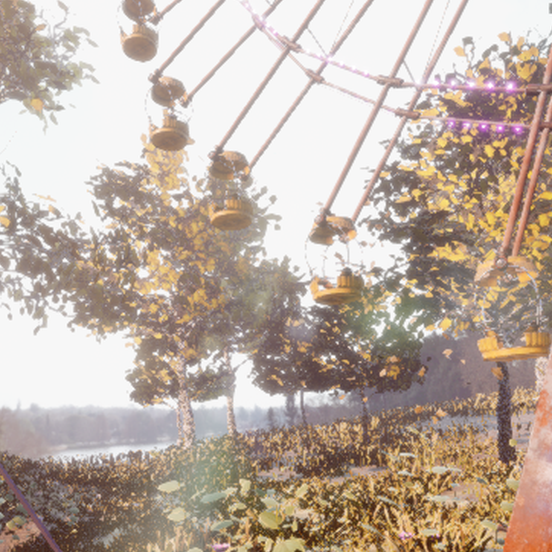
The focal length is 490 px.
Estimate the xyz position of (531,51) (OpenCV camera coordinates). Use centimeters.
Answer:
(1111, -961, 2360)

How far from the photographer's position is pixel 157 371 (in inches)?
1891

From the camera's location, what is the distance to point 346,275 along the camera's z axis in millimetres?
15888

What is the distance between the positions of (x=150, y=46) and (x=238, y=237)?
28434 millimetres

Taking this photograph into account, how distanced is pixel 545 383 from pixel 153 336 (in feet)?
141

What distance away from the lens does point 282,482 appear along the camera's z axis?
79.8 feet

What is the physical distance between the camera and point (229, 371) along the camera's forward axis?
54.9 metres

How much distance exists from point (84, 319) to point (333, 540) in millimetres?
35891

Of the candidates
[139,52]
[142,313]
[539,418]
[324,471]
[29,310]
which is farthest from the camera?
[142,313]

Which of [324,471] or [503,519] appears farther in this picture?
[324,471]

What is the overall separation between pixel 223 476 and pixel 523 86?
24.6 meters

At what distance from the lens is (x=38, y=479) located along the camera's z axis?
889 inches

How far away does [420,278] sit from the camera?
80.6 feet

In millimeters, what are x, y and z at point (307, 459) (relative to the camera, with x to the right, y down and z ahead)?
(2150, 13142, 33277)

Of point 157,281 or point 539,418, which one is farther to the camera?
point 157,281

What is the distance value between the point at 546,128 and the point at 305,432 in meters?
33.3

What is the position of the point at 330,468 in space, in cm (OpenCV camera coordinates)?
(316, 1155, 2788)

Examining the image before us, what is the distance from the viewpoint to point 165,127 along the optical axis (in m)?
21.3

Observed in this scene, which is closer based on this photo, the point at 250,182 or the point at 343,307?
the point at 343,307

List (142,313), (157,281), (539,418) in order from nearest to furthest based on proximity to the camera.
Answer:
(539,418), (142,313), (157,281)

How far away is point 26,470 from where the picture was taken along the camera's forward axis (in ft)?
77.0

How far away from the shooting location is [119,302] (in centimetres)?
4039

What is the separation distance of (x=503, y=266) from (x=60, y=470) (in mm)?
23210
